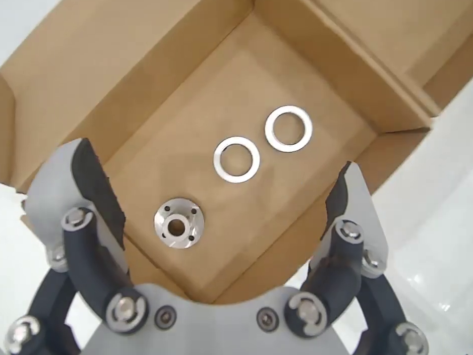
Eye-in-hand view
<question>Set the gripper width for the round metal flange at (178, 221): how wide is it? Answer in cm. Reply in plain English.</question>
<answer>Maybe 5.6 cm.</answer>
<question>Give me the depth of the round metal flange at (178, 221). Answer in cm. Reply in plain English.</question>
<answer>The round metal flange at (178, 221) sits about 26.9 cm away.</answer>
